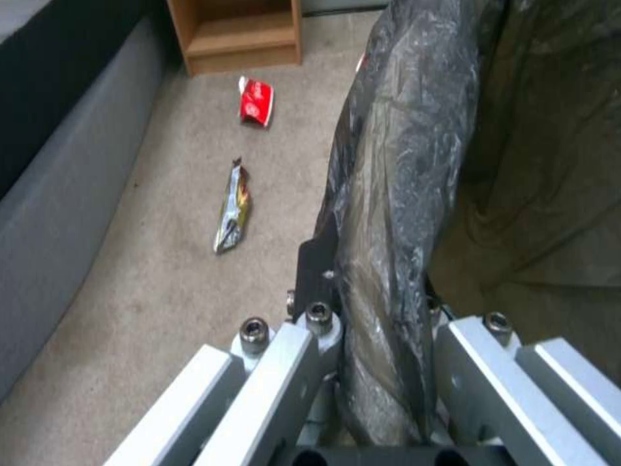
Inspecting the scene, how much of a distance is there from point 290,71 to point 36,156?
74.5 cm

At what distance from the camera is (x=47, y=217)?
1.970 ft

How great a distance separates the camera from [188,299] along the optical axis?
0.648 meters

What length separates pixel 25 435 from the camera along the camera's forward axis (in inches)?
20.49

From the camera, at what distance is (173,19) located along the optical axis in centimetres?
104.6

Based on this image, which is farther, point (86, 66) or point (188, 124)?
point (188, 124)

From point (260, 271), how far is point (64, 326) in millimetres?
392

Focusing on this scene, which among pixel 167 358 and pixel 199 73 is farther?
pixel 199 73

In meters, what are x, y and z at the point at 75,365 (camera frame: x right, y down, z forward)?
(-0.428, 0.182, 0.584)

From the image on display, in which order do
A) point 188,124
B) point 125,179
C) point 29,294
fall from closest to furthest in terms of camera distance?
1. point 29,294
2. point 125,179
3. point 188,124

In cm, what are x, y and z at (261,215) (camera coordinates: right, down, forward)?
(-11.4, -3.0, 76.3)

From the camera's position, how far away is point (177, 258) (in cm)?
71.1

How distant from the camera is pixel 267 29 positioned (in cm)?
116.6

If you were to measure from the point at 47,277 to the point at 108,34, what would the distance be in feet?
1.533

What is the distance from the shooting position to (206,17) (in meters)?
1.260

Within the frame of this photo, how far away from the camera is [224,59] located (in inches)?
44.75

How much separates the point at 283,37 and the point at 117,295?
0.810 metres

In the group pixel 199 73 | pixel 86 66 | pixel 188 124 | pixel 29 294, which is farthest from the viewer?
pixel 199 73

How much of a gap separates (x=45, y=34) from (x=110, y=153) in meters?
0.223

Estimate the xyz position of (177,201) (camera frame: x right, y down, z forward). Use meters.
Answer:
(-0.333, -0.059, 0.814)

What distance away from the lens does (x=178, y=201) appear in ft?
2.670

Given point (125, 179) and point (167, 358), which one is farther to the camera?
point (125, 179)

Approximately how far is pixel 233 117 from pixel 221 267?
44.6 centimetres
